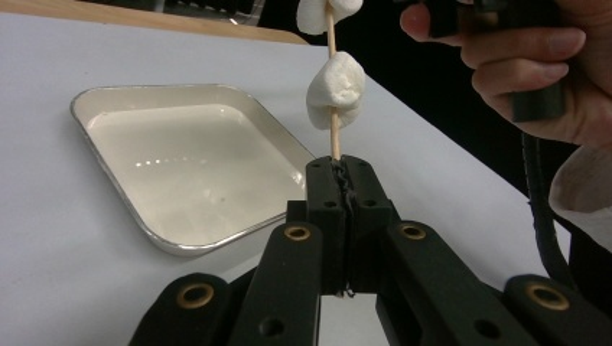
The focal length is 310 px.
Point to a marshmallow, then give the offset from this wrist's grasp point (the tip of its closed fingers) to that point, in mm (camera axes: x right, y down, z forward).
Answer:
[335, 90], offset (4, -45, 29)

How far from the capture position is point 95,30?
31.0 centimetres

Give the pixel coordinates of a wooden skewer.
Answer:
(334,142)

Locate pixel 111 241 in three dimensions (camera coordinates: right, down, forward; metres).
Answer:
(-0.104, 0.036, 0.166)

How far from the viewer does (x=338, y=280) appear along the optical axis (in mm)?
82

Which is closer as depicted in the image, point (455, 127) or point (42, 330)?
point (42, 330)

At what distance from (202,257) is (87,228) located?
0.203ft

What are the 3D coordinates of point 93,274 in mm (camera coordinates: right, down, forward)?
(-103, 49, 151)

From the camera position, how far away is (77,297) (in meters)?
0.141

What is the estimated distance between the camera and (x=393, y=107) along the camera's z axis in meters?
0.514

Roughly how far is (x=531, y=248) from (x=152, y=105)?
42.5 cm

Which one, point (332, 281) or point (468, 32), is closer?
point (332, 281)

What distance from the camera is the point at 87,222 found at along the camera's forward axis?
6.61 inches

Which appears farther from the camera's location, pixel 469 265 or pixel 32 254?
pixel 469 265

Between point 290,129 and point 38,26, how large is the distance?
0.794 feet

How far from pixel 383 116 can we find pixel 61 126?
384 mm

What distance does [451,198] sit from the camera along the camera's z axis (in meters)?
0.366

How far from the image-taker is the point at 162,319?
5.2 cm

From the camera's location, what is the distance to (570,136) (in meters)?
0.180
